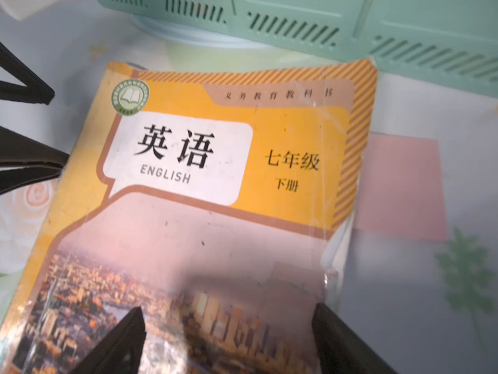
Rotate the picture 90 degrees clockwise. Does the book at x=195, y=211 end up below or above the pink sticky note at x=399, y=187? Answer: above
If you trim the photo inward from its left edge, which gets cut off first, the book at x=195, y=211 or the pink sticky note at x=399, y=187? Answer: the book
